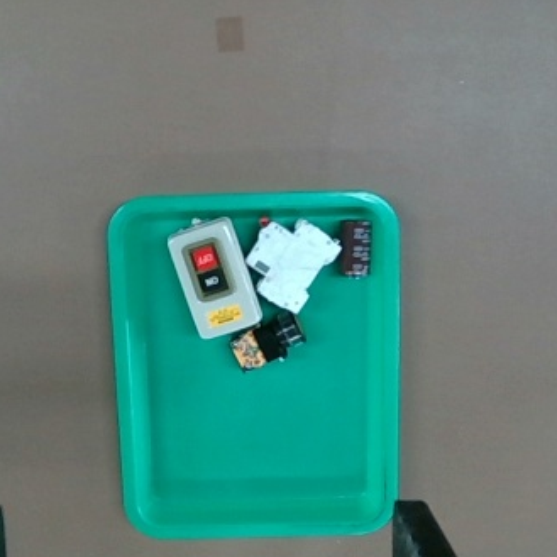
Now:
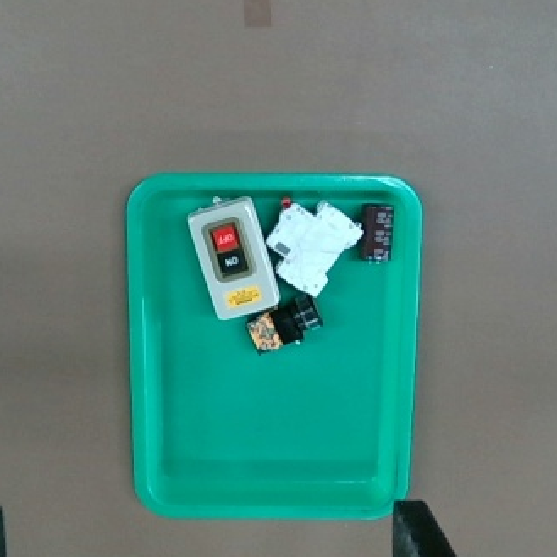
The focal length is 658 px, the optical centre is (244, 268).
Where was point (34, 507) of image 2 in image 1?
[26, 531]
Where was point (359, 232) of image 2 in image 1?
[338, 248]
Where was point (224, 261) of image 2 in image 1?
[204, 281]
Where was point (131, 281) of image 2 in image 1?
[114, 304]
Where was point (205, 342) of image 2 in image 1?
[190, 362]
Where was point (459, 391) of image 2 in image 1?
[445, 403]
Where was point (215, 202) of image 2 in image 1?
[194, 223]
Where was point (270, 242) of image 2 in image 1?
[249, 261]
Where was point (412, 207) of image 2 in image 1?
[389, 222]
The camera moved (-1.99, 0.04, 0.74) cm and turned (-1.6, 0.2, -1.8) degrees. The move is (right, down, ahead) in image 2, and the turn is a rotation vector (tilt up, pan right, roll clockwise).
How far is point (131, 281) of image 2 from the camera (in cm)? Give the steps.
Same point in image 1: (114, 304)
Lens distortion: small
Corrected for the turn = (114, 304) rotated by (1.6, -0.2, 1.8) degrees = (111, 281)
Disparity in x = 111 − 131 = -20 px
Pixels from centre = 111 − 244 = -133 px
Depth = (focal length × move right − pixels from centre × move ahead) / disparity = (658 × (-1.99) − (-133) × 0.74) / (-20) = (-1309.42 − (-98.42)) / (-20) = -1211 / (-20) = 60.5 cm
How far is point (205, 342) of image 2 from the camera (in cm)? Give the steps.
Same point in image 1: (190, 362)
Lens distortion: small
Corrected for the turn = (190, 362) rotated by (1.6, -0.2, 1.8) degrees = (185, 342)
Disparity in x = 185 − 205 = -20 px
Pixels from centre = 185 − 244 = -59 px
Depth = (focal length × move right − pixels from centre × move ahead) / disparity = (658 × (-1.99) − (-59) × 0.74) / (-20) = (-1309.42 − (-43.66)) / (-20) = -1265.76 / (-20) = 63.3 cm
